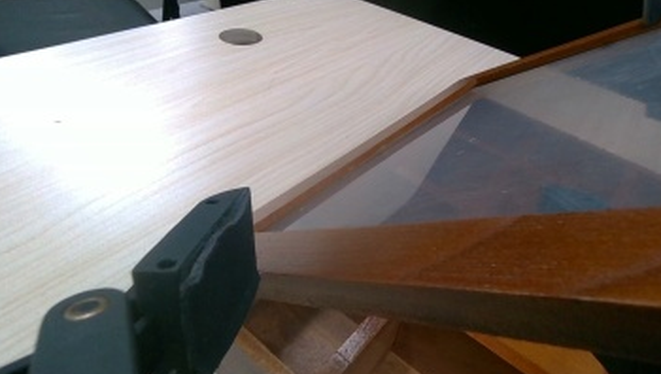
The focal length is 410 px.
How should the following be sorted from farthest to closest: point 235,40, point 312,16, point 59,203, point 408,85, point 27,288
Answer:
point 312,16 → point 235,40 → point 408,85 → point 59,203 → point 27,288

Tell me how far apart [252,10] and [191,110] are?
0.261 metres

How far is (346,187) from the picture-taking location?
0.728 ft

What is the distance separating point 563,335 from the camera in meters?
0.060

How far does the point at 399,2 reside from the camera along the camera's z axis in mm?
1080

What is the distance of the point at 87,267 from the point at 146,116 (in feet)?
0.508

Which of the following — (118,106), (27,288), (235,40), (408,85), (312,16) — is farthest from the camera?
(312,16)

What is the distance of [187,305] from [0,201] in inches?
10.40

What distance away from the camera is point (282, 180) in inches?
11.82

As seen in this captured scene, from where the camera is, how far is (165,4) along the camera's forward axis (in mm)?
1033

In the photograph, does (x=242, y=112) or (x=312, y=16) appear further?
(x=312, y=16)

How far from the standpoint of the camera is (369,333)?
16.1cm

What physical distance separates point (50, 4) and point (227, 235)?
129.6 centimetres

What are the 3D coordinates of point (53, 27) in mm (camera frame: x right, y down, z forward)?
(-637, -369, 976)

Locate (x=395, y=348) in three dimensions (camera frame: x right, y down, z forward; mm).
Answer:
(33, 80, 202)

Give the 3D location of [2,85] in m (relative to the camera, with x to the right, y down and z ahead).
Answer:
(-0.277, -0.086, 0.361)

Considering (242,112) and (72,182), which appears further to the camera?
(242,112)

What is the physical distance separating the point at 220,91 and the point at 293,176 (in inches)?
5.39

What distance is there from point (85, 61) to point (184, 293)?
0.423 m

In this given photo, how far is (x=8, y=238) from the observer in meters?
0.241

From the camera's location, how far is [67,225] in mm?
252

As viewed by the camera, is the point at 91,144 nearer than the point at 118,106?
Yes

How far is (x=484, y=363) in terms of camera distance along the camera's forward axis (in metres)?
0.173
